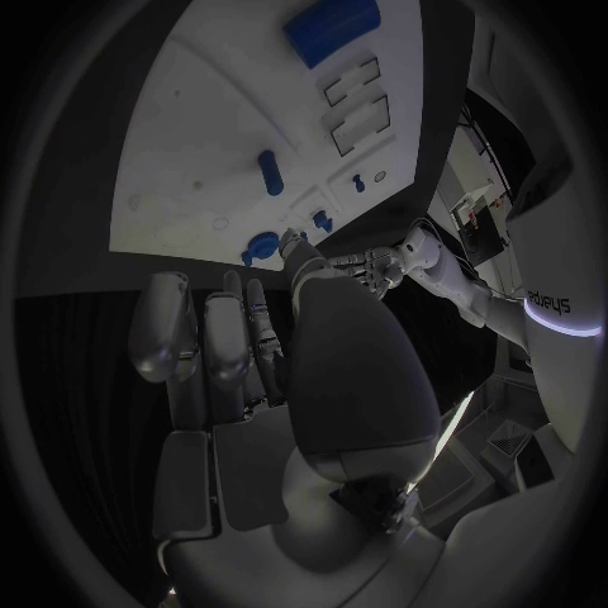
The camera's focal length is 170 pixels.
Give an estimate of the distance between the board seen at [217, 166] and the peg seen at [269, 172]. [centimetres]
5.2 cm

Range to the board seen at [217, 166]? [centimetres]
13.1 cm

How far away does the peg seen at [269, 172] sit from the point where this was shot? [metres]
0.137 m

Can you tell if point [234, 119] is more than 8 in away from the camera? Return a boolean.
False

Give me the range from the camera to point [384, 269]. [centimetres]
40.5 cm

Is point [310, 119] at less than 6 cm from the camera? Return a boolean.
False

